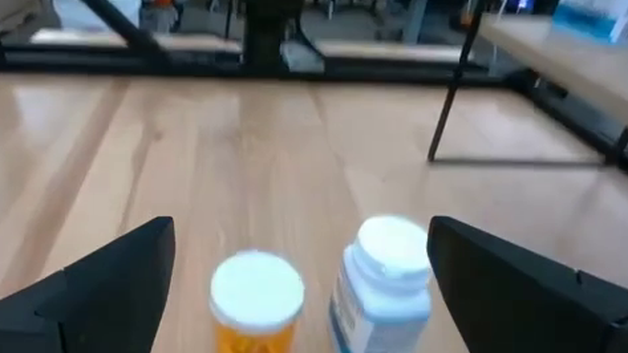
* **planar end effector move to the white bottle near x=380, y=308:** Right 4.7 cm; down 8.4 cm.
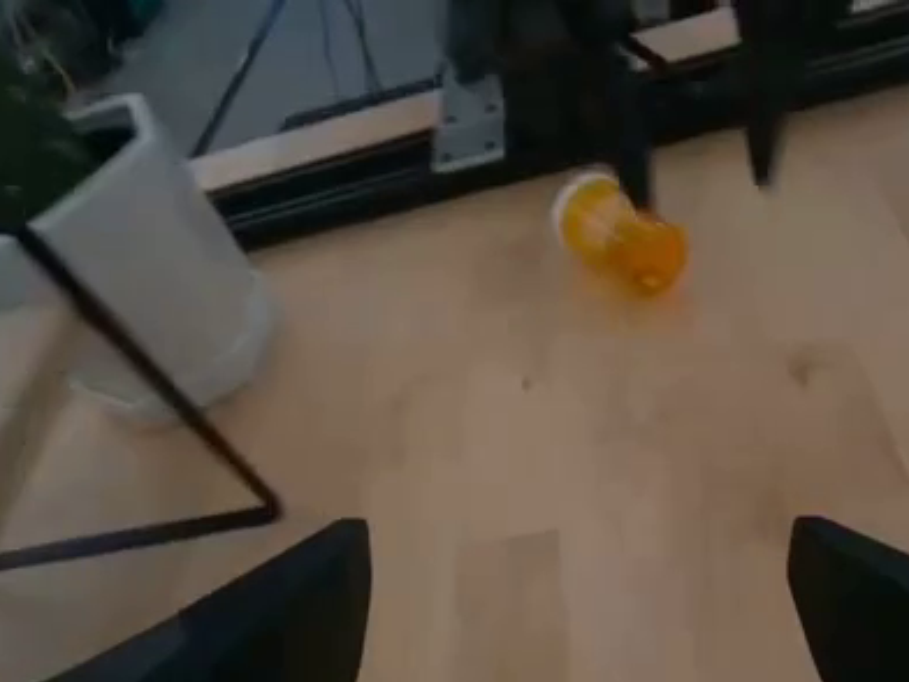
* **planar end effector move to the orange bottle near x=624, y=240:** Right 4.5 cm; up 1.3 cm.
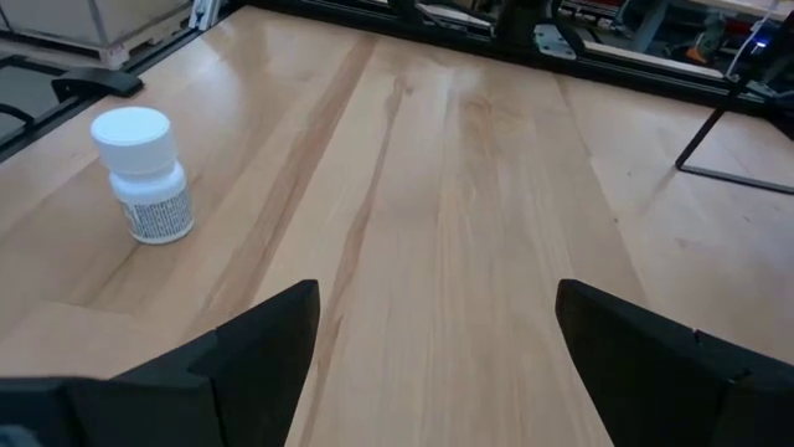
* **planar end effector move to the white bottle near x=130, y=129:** Left 13.7 cm; up 3.2 cm.
